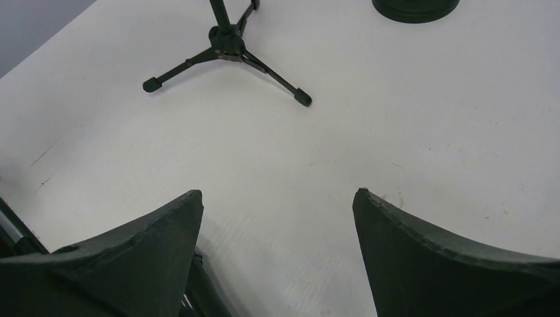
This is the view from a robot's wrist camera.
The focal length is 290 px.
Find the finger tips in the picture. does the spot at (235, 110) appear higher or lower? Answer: The spot at (235, 110) is higher in the picture.
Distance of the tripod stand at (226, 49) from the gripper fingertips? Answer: I estimate 0.251 m.
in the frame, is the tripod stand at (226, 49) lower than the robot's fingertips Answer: No.
